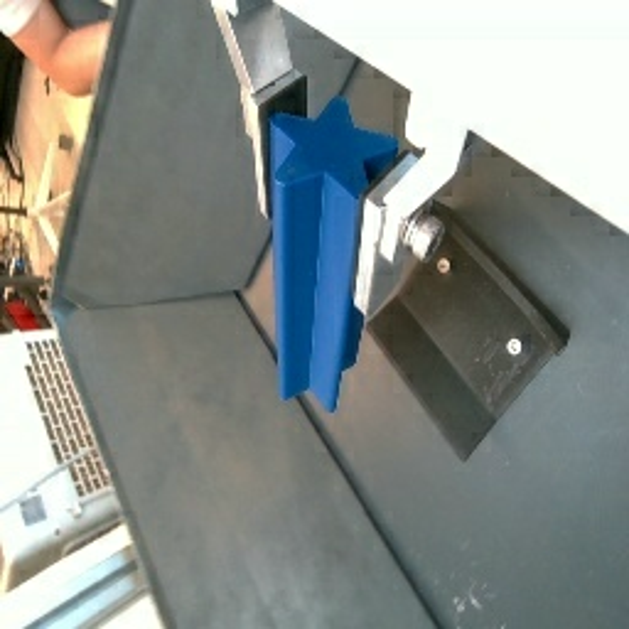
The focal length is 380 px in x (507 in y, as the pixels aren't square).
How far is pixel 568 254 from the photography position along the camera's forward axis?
0.29 m

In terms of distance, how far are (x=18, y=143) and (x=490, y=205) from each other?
3551 mm

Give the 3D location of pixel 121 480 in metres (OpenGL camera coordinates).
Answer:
(-0.204, -0.137, -0.418)

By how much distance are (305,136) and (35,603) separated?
447 millimetres

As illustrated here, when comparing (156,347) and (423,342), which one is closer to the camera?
(423,342)

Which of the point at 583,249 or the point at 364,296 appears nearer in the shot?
the point at 364,296

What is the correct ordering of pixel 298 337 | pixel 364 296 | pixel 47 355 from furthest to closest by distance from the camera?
pixel 47 355 → pixel 298 337 → pixel 364 296

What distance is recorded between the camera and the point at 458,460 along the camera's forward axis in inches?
13.61

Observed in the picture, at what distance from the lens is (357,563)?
378mm

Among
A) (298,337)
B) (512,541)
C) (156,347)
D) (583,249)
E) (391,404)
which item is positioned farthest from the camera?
(156,347)

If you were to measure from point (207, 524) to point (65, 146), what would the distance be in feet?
8.49

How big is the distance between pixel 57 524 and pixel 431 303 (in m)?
0.86

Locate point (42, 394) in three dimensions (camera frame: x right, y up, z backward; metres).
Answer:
(-0.662, -0.150, -0.951)

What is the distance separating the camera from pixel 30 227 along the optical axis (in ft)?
8.99

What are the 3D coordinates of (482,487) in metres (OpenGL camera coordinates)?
(0.154, -0.114, -0.335)

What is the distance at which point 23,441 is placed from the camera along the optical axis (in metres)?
0.87

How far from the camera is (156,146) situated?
0.42 metres

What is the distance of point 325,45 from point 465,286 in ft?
0.72

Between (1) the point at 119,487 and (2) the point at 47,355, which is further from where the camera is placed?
(2) the point at 47,355

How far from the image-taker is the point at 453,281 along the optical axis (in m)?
0.33

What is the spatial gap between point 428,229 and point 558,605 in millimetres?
324

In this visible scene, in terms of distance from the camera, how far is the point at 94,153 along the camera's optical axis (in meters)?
0.42

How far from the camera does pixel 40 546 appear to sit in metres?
0.77
